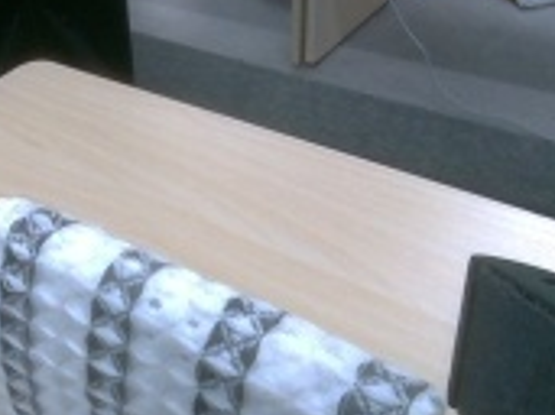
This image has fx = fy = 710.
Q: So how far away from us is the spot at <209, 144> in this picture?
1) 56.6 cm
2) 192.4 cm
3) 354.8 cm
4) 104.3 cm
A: 1
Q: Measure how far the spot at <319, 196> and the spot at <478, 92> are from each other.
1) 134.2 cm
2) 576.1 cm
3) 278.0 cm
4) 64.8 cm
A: 1
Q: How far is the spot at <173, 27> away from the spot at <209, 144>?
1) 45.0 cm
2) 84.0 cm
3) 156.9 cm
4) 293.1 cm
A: 3
